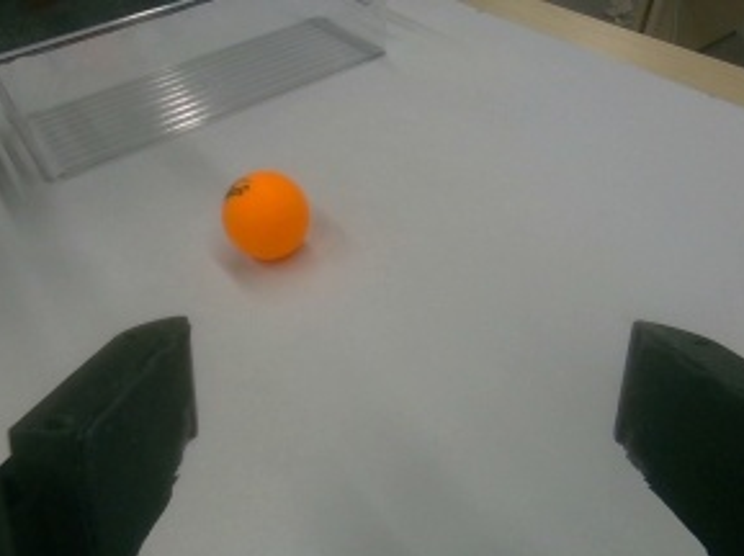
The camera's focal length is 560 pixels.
Q1. Checking: how far is the ball seen at (266, 217) from the tray seen at (158, 78)? No need to be exact.
A1. 9 in

Q2. how wide is the ball, more than 1 in? True or false?
A2. True

Q3. Guess how far the ball is from the lens. No need to be exact.
A3. 10 in

Q4. Depth estimate for the tray, please. No need to be exact.
A4. 16 in

